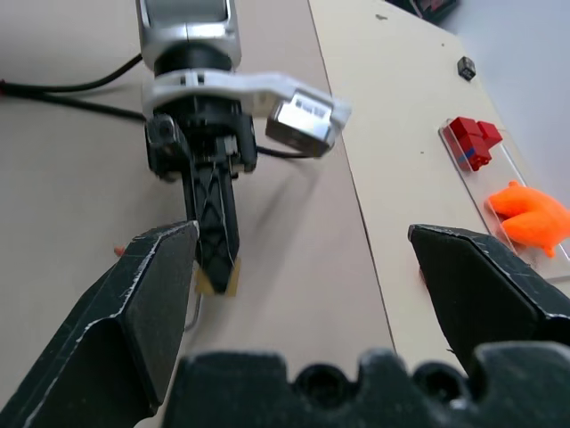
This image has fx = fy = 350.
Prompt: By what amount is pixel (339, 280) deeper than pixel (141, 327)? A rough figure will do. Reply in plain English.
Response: In this image, pixel (339, 280) is behind pixel (141, 327) by roughly 25 centimetres.

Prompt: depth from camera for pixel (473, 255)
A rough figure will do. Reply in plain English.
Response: The camera's distance to pixel (473, 255) comes out to 7 centimetres.

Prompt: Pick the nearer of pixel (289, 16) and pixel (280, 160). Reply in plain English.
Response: Between pixel (289, 16) and pixel (280, 160), the one more in the foreground is pixel (280, 160).

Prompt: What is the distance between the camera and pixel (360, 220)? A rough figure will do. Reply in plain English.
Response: The range from the camera to pixel (360, 220) is 36 centimetres.

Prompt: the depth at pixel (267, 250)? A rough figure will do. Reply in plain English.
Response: From the lens, pixel (267, 250) is about 29 centimetres away.

